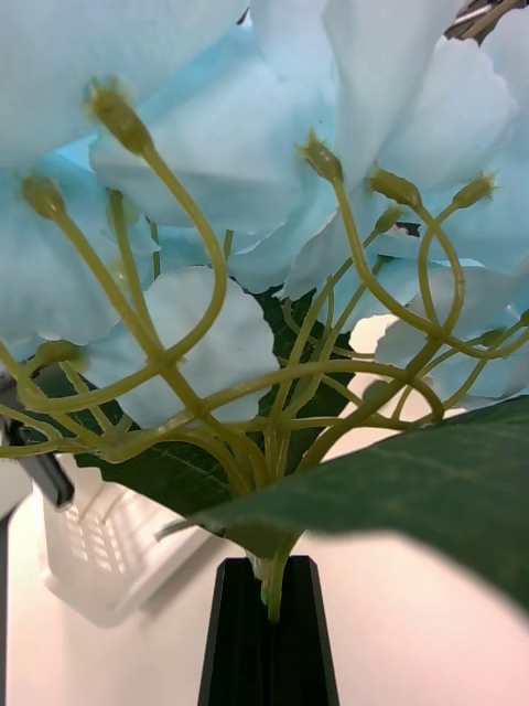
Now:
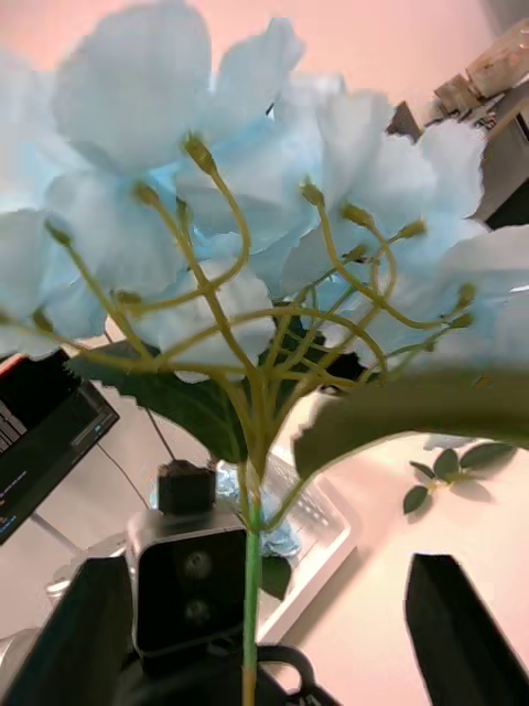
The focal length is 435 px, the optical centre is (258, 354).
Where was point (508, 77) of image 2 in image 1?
out of view
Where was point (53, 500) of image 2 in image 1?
out of view
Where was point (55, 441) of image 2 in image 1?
out of view
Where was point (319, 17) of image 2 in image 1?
out of view
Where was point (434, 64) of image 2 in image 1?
out of view
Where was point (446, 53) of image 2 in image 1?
out of view
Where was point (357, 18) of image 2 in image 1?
out of view
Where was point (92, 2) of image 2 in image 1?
out of view
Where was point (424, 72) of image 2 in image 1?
out of view
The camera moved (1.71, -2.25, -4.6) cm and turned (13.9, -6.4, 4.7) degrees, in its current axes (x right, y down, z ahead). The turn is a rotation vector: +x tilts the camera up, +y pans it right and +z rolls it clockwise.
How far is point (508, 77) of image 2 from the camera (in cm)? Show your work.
In image 1: out of view, so can't triangulate
Estimated depth ≈ 218.0 cm
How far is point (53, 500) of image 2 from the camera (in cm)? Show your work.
In image 1: out of view, so can't triangulate
Estimated depth ≈ 204.2 cm
